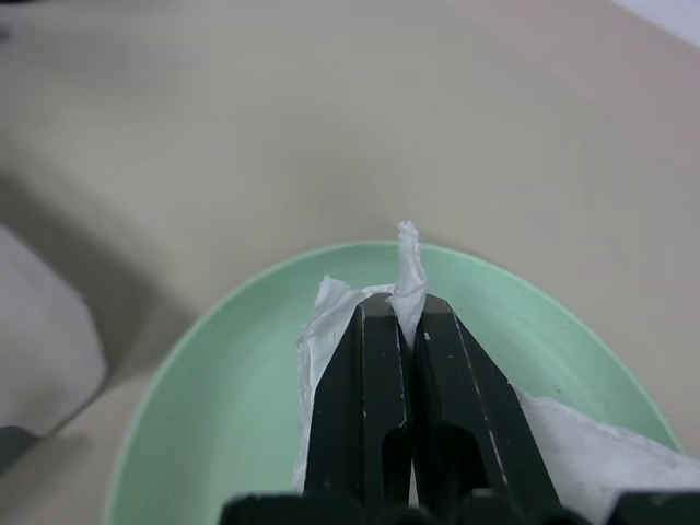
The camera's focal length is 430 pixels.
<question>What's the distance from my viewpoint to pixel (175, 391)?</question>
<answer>0.171m</answer>
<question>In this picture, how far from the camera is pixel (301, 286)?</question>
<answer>0.198m</answer>
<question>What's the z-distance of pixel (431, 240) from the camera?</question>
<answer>0.243m</answer>
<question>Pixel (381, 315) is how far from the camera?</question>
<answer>0.080m</answer>
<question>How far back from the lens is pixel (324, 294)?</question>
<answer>0.111m</answer>
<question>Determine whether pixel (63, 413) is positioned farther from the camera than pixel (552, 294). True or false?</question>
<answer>false</answer>
